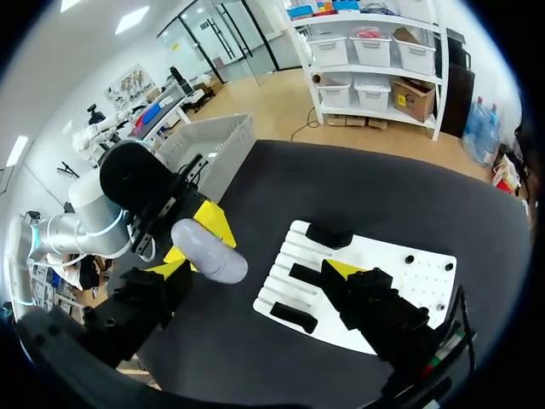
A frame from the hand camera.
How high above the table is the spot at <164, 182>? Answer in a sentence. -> Relative to the table, the height of the spot at <164, 182> is 18.1 centimetres.
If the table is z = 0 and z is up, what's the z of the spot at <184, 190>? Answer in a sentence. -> Measured up from the table, the spot at <184, 190> is at 16.7 centimetres.
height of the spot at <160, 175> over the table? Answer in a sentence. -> The spot at <160, 175> is 18.9 centimetres above the table.
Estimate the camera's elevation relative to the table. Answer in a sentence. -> The lens's height over the table is 26.8 centimetres.
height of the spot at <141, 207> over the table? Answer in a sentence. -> The spot at <141, 207> is 18.4 centimetres above the table.
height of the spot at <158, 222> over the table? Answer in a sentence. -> The spot at <158, 222> is 16.6 centimetres above the table.
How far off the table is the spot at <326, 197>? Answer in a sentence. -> Relative to the table, the height of the spot at <326, 197> is 0.0 centimetres.
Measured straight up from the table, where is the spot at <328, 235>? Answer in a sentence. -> Relative to the table, the height of the spot at <328, 235> is 3.3 centimetres.
